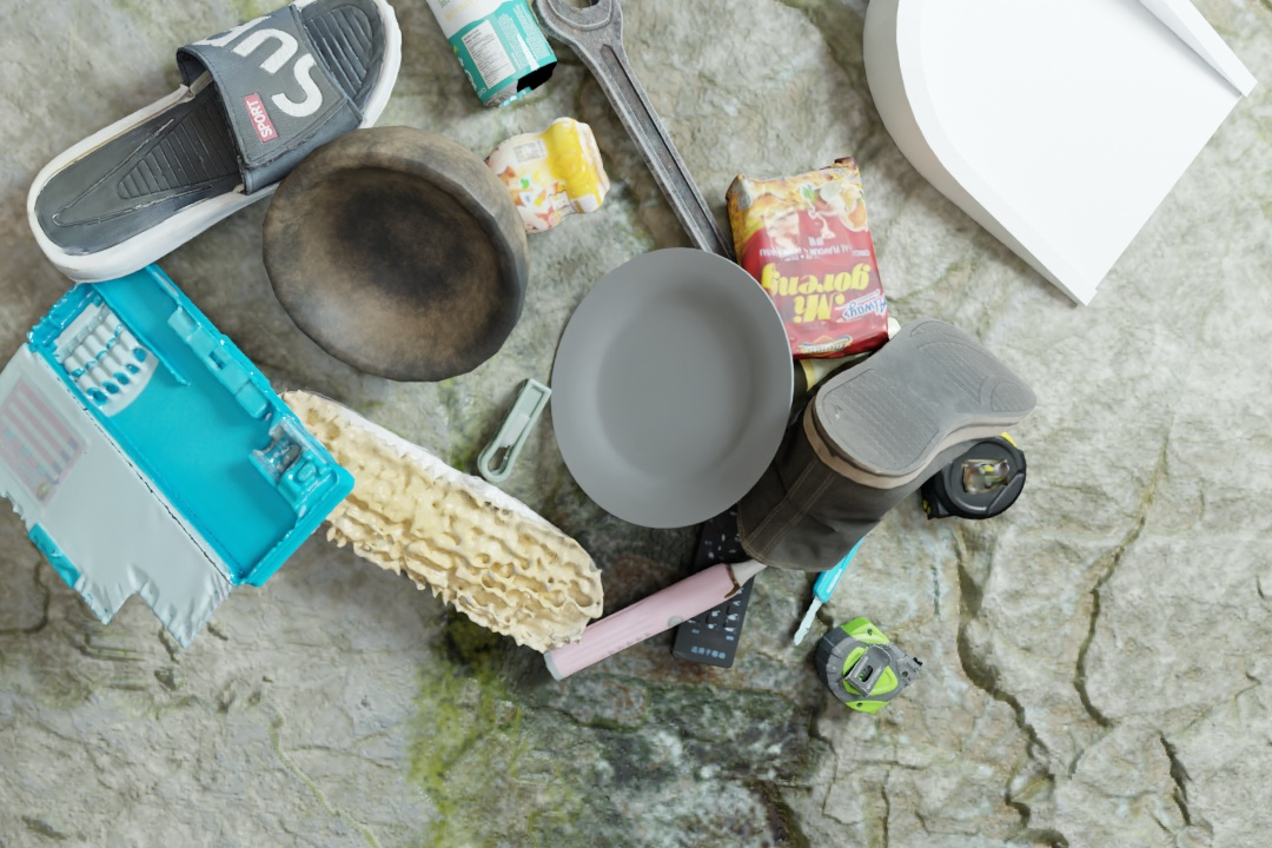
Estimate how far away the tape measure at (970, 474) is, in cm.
76.2
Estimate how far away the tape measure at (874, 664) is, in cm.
77.8
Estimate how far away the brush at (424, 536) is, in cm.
72.3
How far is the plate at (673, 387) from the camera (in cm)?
69.1
